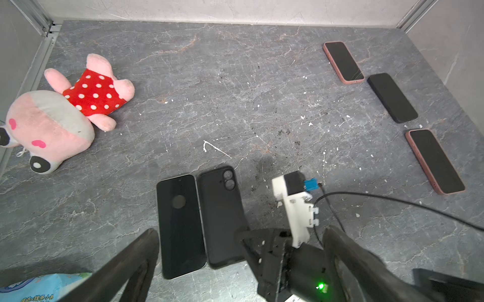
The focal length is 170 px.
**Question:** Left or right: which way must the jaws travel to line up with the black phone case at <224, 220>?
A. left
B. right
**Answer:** A

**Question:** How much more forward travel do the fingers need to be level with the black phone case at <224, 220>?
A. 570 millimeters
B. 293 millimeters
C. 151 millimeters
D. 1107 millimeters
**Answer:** C

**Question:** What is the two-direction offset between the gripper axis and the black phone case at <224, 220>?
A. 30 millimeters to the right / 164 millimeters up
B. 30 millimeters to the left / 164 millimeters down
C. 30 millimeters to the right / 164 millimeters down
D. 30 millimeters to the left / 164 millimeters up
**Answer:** B

